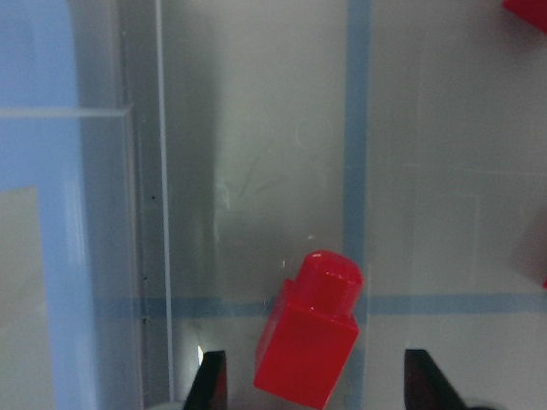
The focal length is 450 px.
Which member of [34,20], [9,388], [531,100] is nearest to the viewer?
[9,388]

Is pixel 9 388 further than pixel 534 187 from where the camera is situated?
No

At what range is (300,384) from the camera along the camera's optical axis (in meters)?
0.175

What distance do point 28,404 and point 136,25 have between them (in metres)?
0.144

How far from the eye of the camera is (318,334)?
0.173 m

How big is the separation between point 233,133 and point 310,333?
0.090m

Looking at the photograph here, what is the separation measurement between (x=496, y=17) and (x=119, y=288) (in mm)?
196

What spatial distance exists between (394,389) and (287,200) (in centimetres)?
10.8

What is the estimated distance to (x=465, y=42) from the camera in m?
0.190

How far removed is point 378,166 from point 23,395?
6.11 inches

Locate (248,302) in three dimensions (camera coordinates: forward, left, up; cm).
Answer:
(20.9, 1.2, -4.5)

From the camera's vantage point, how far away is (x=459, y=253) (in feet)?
0.678

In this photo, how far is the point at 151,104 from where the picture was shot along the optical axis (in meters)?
0.193

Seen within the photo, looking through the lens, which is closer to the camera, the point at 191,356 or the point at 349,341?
the point at 349,341

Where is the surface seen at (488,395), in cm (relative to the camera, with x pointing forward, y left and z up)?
(21.9, -10.6, -9.4)

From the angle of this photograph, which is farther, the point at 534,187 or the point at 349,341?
the point at 534,187

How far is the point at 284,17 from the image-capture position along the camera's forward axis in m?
0.188

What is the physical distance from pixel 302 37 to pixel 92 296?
5.28 inches

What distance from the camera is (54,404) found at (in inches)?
5.86

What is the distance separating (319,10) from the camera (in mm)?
187

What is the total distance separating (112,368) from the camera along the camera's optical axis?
0.624 feet

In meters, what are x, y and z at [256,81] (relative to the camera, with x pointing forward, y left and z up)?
(0.192, 0.007, 0.053)

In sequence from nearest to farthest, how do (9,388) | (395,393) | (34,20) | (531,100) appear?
(9,388) < (34,20) < (531,100) < (395,393)
